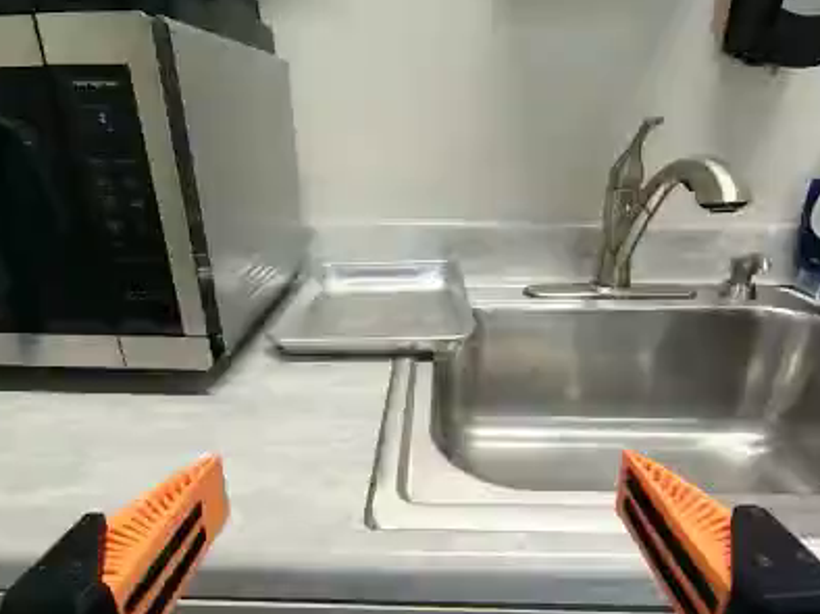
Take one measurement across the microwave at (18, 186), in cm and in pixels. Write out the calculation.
Actual span ≈ 30.0 cm
Edge pixels: (18, 15), (18, 365)
Apparent span = 365 - 15 = 350 px
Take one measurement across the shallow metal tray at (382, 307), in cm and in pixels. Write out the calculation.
Actual span ≈ 23.9 cm
Edge pixels: (285, 310), (468, 306)
Apparent span = √((468 - 285)² + (310 - 306)²) = 183 px
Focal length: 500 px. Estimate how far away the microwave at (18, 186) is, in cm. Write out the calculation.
Depth = focal length × actual span / apparent span = 500 × 30.0 / 350 = 42.9 cm
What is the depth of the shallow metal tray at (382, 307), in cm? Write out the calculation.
Depth = focal length × actual span / apparent span = 500 × 23.9 / 183 = 65.3 cm
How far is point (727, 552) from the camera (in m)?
0.12
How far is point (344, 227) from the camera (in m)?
0.82
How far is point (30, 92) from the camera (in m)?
0.38
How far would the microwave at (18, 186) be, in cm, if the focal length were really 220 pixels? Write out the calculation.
Depth = focal length × actual span / apparent span = 220 × 30.0 / 350 = 18.9 cm
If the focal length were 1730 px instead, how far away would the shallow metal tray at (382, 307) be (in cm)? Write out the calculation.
Depth = focal length × actual span / apparent span = 1730 × 23.9 / 183 = 225.9 cm
